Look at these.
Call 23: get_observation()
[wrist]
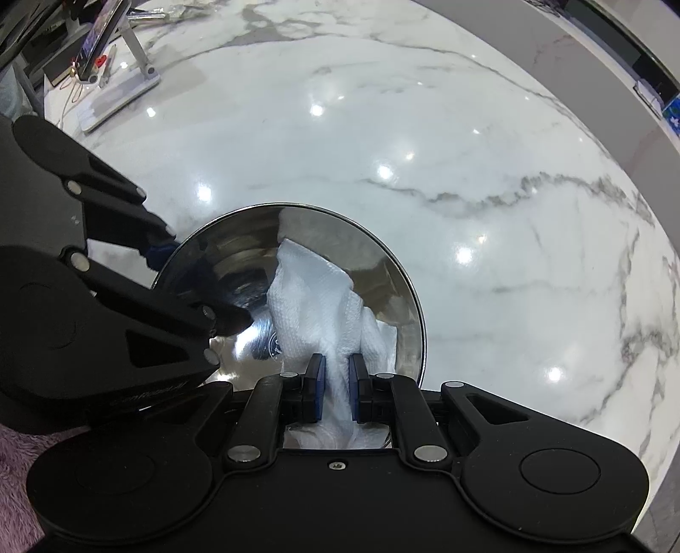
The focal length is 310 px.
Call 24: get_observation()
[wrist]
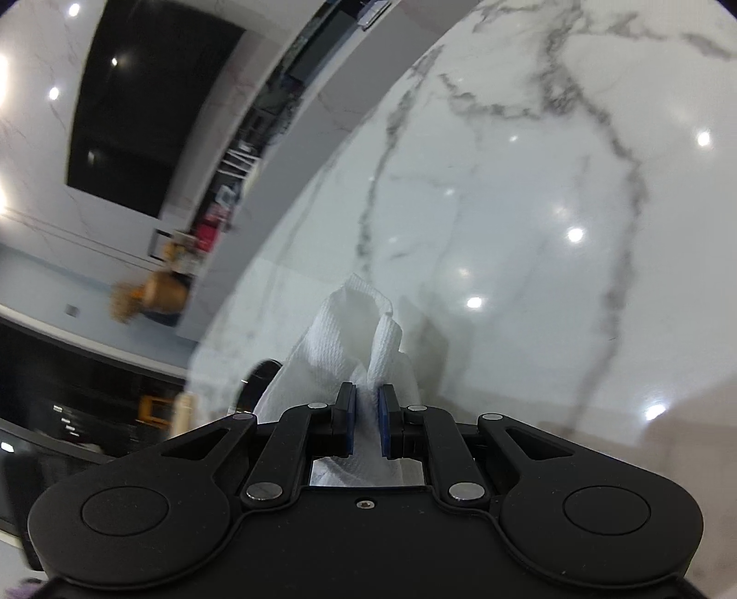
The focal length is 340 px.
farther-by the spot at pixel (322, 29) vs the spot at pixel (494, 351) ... 911 mm.
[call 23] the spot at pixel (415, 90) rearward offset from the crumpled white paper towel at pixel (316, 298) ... 35 mm.
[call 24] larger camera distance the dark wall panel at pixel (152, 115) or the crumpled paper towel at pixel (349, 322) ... The dark wall panel.
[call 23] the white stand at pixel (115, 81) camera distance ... 170 mm.
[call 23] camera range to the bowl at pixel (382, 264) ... 142 mm.
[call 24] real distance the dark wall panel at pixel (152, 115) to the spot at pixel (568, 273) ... 1717 mm.
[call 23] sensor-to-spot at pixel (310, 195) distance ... 148 mm.
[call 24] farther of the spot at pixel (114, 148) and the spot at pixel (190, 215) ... The spot at pixel (190, 215).
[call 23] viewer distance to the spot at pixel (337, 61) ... 181 mm.
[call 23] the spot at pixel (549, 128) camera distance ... 184 mm.
